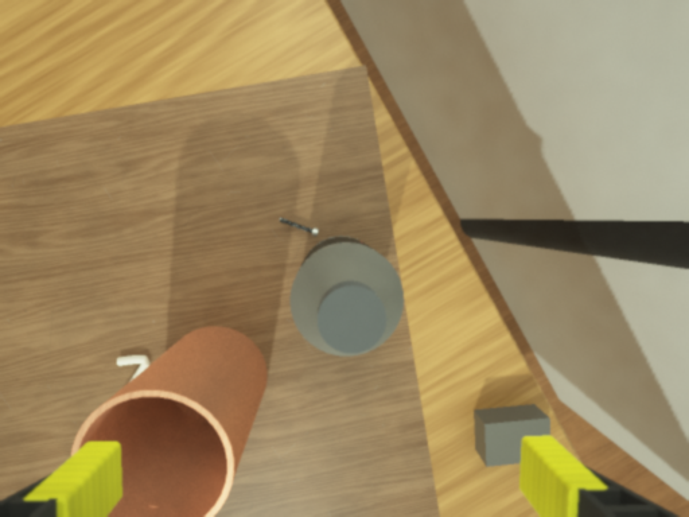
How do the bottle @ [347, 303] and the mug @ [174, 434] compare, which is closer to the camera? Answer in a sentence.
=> It looks like the bottle is nearer.
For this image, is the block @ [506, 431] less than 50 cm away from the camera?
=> Yes.
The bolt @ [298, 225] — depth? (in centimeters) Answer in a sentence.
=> That's 28.7 cm.
